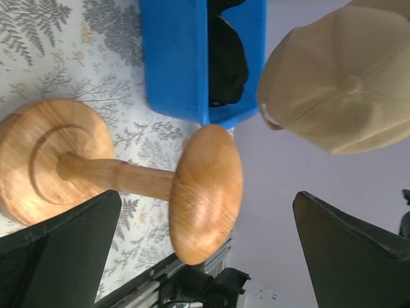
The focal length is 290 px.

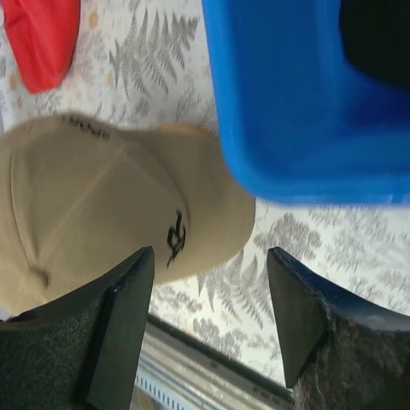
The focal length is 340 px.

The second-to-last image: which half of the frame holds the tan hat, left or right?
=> right
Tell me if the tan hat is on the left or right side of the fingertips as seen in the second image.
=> left
